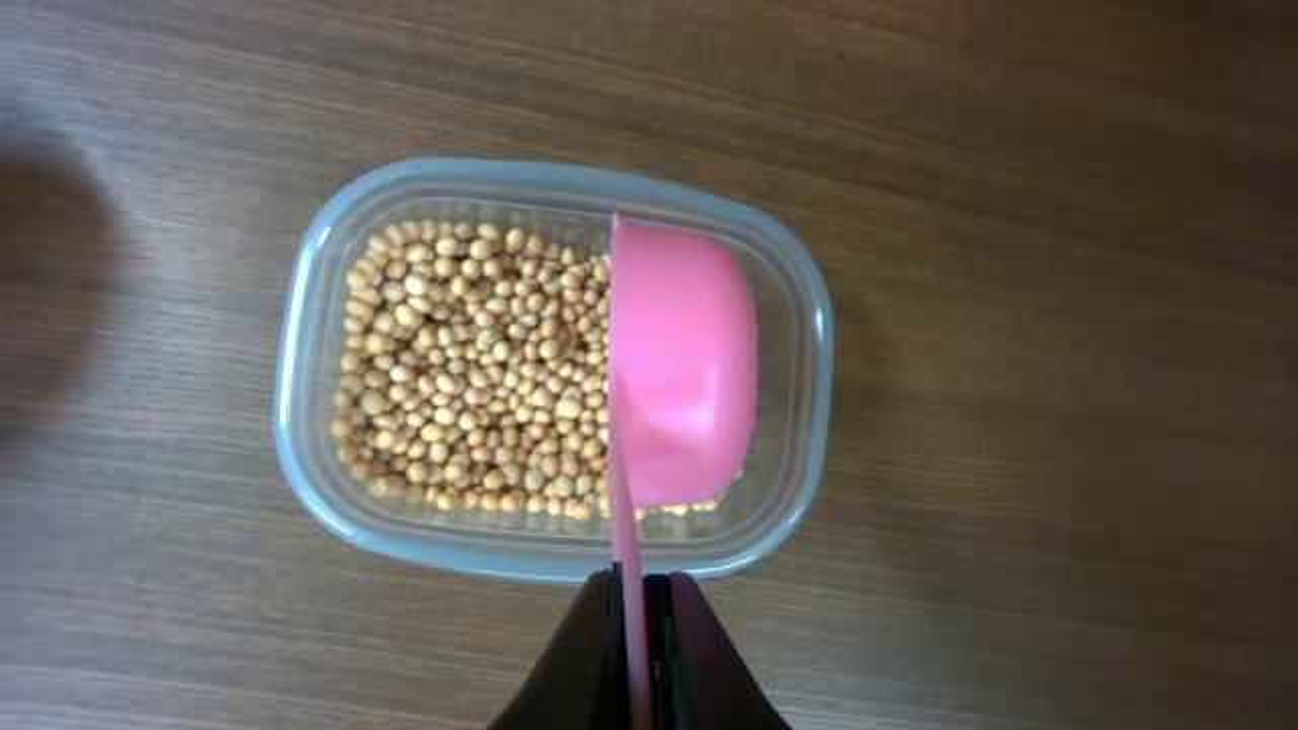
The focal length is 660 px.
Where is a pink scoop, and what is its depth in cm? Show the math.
Location: (682, 327)
Opposite edges: (683, 232), (683, 501)
Span in the image = 501 - 232 = 269 px
Physical span ≈ 6.0 cm
Depth = focal length * physical span / span in the image = 660 * 6.0 / 269 = 14.7 cm
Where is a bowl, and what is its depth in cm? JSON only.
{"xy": [560, 201], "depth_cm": 20.0}
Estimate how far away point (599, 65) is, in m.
0.27
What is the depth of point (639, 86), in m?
0.27
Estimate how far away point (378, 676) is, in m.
0.25
